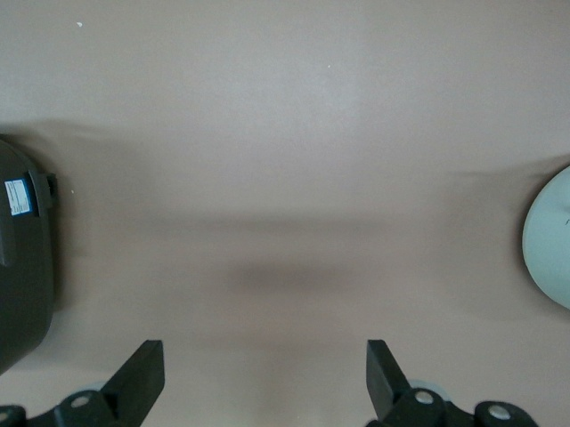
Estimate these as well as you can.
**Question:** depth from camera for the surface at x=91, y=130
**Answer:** 0.527m

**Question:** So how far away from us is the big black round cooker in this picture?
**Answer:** 0.461m

